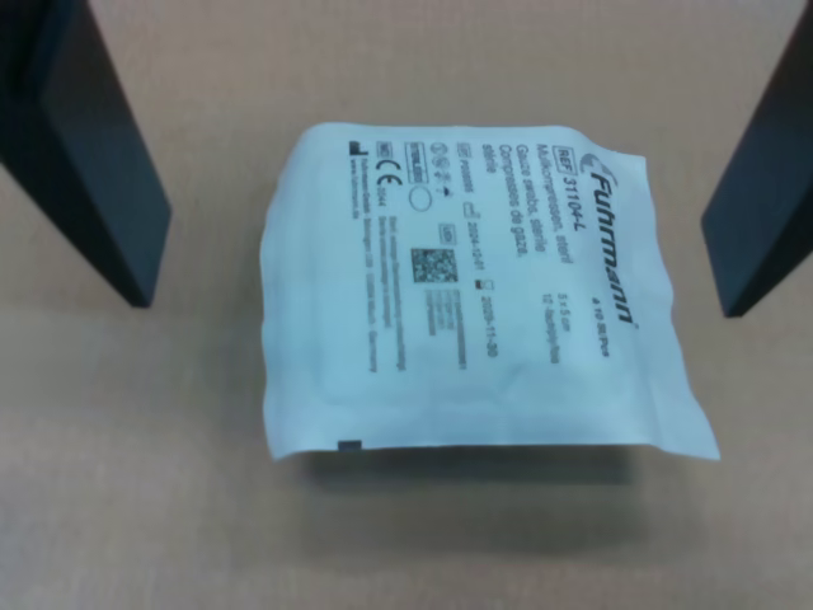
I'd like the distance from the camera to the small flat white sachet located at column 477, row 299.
14.2 cm
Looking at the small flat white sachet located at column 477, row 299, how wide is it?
8.4 cm
